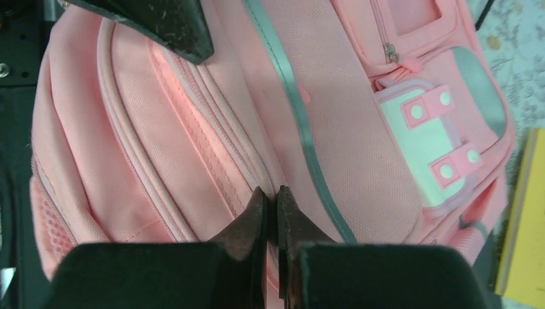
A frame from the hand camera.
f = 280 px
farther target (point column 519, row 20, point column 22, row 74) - point column 519, row 20
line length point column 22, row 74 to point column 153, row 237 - 0.279 m
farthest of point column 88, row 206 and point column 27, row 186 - point column 27, row 186
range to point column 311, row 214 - 0.165 m
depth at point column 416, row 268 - 0.032 m
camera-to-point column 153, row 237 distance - 0.147 m
